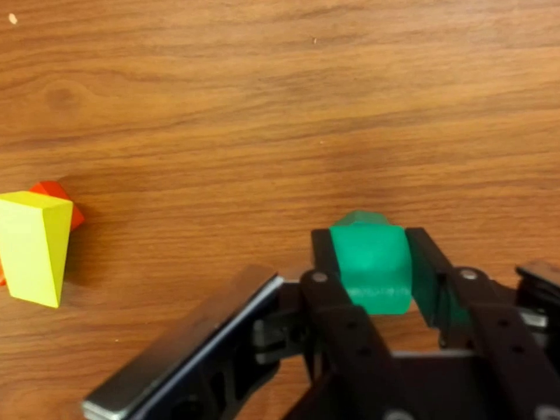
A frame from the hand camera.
Input: Okay, pixel (63, 119) versus pixel (355, 333): which one's closer to the camera?
Output: pixel (355, 333)
Input: How far off is pixel (333, 321) from whoever took this picture in millimeters?
Output: roughly 97 millimetres
Input: At what distance from the camera does pixel (129, 93) appear in millimeters?
Output: roughly 233 millimetres
Input: From where this photo was taken, how far away is pixel (263, 188) in millimeters?
Output: roughly 226 millimetres
Input: How far is pixel (333, 321) away from pixel (355, 333) in millimeters?
Output: roughly 7 millimetres
